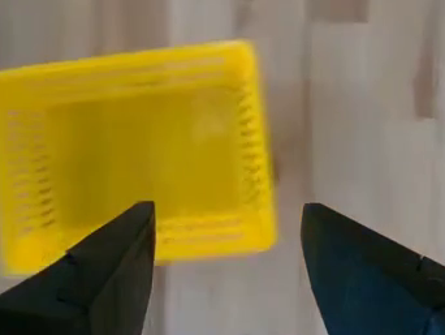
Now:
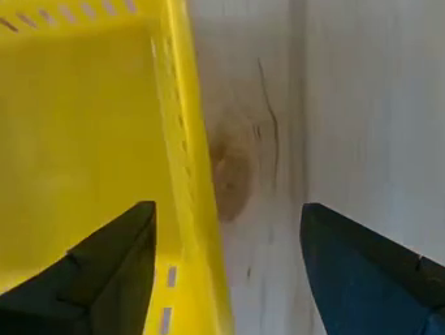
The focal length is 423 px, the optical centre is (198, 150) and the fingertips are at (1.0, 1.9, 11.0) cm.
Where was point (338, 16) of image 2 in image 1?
[328, 87]
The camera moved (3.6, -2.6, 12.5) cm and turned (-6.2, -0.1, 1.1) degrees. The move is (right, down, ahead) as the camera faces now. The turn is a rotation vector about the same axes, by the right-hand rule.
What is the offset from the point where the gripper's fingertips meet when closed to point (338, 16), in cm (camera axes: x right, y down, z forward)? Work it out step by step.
Same point in image 1: (328, 87)
Lens distortion: small
With the camera's turn undone = (328, 87) rotated by (6.2, 0.1, -1.1) degrees = (330, 37)
Disparity in y = 37 − 16 = 21 px
Pixels from centre = 37 − 150 = -113 px
Depth = (focal length × move down − pixels from centre × move ahead) / disparity = (423 × (-2.6) − (-113) × 12.5) / 21 = (-1099.8 − (-1412.5)) / 21 = 312.7 / 21 = 14.9 cm
Right of the camera = (x − centre x) × depth / focal length = (338 − 198) × 14.9 / 423 = 4.9 cm
Down from the camera = (y − centre y) × depth / focal length = (16 − 150) × 14.9 / 423 = -4.7 cm
From the fingertips = (right, down, depth) − fingertips = (4.9, -4.7, 14.9) − (1.0, 1.9, 11.0) = (3.9, -6.6, 3.9) cm
Between the fingers? no
